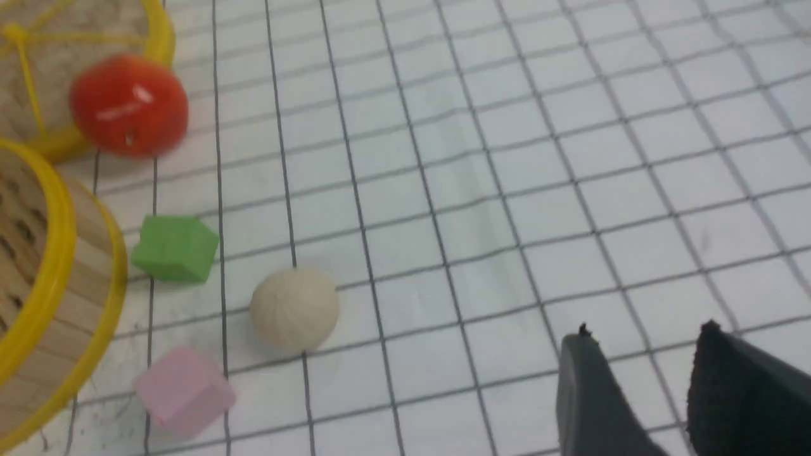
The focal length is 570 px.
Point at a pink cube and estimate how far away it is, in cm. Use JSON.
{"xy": [184, 390], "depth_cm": 30.5}
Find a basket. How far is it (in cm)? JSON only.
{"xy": [63, 251], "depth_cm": 33.3}
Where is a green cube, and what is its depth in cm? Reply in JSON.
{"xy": [175, 249], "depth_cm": 35.3}
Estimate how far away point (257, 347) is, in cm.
35.0
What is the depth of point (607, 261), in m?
0.342
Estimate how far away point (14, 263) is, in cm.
37.3
